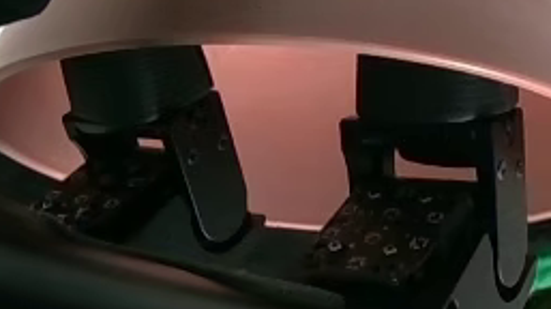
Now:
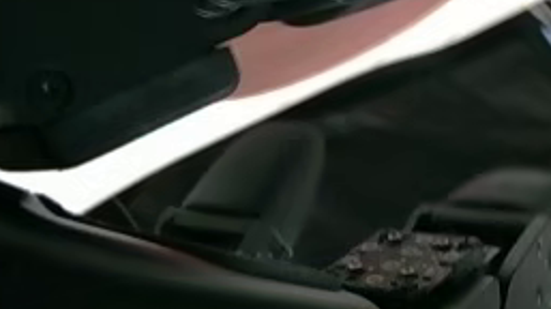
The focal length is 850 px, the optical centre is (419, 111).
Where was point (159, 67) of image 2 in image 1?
on the gripper
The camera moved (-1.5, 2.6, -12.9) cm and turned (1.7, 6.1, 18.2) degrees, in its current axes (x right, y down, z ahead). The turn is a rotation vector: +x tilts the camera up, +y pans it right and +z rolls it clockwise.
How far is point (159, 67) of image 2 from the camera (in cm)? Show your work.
Match in image 1: it moves with the camera, so can't triangulate
Estimated depth ≈ 9.2 cm
